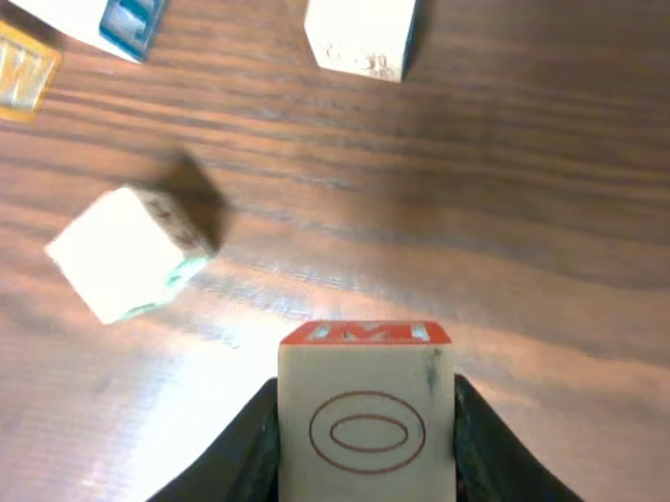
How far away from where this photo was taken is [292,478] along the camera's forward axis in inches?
2.93

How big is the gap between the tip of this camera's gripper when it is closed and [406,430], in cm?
2.5

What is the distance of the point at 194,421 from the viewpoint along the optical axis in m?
0.175

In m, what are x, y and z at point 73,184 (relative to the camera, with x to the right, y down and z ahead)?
(-0.099, -0.025, 0.176)

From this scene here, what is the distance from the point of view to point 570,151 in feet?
0.511

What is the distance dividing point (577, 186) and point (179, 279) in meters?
0.144

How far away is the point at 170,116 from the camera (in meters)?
0.171

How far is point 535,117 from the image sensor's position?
156 millimetres

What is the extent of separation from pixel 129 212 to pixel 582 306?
0.513 feet

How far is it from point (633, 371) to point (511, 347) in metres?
0.044

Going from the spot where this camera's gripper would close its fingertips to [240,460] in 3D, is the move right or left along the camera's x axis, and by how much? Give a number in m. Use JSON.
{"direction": "left", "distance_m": 0.018}

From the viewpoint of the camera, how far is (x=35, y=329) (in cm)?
18.1

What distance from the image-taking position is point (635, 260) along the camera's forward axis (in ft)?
0.507

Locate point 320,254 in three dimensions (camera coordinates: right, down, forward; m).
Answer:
(-0.005, 0.001, 0.167)

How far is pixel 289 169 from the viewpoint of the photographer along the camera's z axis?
0.548 feet

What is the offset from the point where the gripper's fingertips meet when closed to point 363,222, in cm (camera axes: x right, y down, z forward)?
(0.6, -4.5, 7.0)

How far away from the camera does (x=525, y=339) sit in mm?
160

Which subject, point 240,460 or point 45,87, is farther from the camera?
point 45,87

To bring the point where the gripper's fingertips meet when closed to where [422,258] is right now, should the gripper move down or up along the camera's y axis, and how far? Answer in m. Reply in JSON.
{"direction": "up", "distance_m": 0.032}

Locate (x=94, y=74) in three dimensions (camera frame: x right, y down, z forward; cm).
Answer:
(-9.0, -6.6, 17.3)

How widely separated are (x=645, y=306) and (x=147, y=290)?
169 mm

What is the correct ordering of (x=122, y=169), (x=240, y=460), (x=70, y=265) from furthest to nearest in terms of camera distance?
(x=122, y=169) > (x=70, y=265) > (x=240, y=460)

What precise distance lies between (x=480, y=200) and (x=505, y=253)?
0.83 inches

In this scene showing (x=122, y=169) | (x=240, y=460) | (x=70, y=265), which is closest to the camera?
(x=240, y=460)

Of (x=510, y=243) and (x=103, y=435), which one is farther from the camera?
(x=103, y=435)

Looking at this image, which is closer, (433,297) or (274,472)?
(274,472)

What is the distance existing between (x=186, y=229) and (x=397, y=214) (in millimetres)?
75
